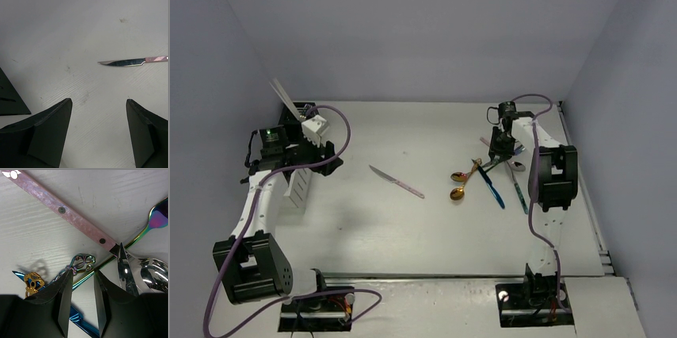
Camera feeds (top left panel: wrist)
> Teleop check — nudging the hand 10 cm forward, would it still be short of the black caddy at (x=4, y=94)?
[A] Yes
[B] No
[B]
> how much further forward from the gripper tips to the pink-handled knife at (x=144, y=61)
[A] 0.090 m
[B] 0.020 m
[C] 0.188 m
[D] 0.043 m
[C]
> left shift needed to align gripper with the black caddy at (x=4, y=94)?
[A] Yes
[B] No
[A]
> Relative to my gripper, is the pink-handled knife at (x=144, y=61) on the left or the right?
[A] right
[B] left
[A]
